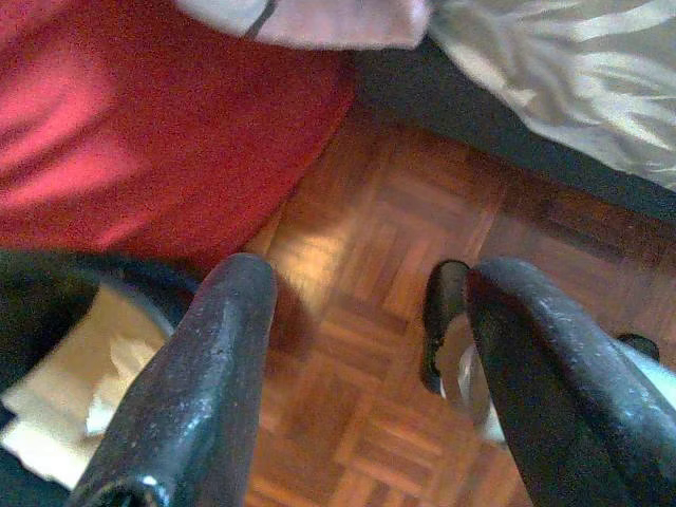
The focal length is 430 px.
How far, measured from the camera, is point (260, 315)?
0.08 metres

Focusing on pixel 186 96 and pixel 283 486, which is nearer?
pixel 186 96

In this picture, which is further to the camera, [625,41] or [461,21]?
[461,21]

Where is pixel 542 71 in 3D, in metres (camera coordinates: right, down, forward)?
(0.171, -0.152, 0.352)

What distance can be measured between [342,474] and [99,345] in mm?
403

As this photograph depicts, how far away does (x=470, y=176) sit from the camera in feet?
2.09

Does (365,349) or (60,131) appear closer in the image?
(60,131)

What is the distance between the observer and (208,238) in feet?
1.70

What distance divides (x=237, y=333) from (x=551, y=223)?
654 millimetres

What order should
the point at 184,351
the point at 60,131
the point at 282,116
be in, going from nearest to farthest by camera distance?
the point at 184,351, the point at 60,131, the point at 282,116

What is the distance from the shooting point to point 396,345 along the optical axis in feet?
2.12

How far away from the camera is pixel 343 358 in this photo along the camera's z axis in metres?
0.66

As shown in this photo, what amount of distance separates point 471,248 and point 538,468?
59.4 centimetres

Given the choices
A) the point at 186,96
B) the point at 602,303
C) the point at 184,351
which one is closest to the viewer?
the point at 184,351

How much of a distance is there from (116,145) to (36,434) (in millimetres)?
377

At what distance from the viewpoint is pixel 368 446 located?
658 millimetres

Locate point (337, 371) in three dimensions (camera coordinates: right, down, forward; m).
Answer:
(0.000, 0.183, 0.660)

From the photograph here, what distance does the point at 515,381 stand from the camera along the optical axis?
0.08 meters

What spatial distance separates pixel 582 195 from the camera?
24.61 inches

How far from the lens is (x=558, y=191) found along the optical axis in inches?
24.70

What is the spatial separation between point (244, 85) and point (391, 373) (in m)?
0.46

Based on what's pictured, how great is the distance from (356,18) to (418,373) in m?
0.50

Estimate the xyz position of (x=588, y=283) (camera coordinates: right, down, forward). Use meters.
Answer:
(0.374, 0.045, 0.626)
